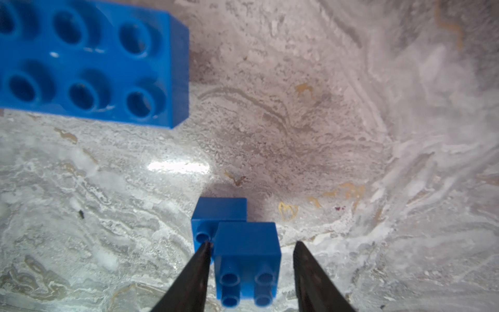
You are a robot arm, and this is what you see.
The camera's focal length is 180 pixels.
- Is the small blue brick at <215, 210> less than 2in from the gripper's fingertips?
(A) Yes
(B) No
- A
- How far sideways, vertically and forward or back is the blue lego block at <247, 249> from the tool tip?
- Left by 0.1in, then up by 0.6in, then back by 0.4in
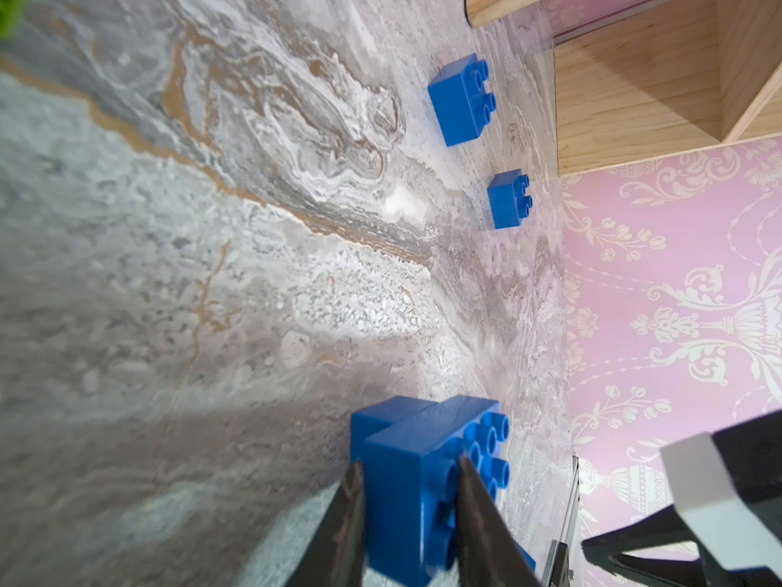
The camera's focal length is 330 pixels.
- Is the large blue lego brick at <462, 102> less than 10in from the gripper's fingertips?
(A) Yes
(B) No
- A
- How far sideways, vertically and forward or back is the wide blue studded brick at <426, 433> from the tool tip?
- Right by 0.2in, then up by 0.3in, then forward by 0.3in
